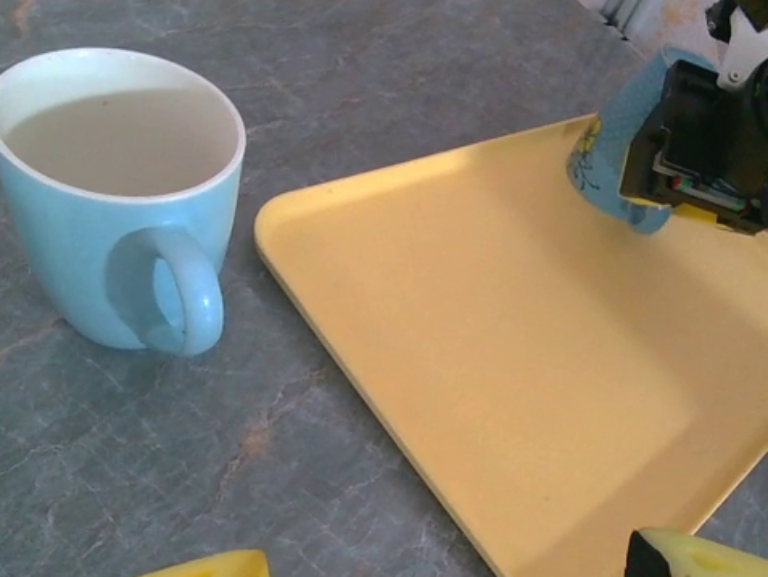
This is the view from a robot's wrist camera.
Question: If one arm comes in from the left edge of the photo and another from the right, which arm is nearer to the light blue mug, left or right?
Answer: left

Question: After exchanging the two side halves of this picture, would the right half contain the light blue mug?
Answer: yes

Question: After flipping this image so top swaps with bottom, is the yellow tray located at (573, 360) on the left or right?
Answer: right

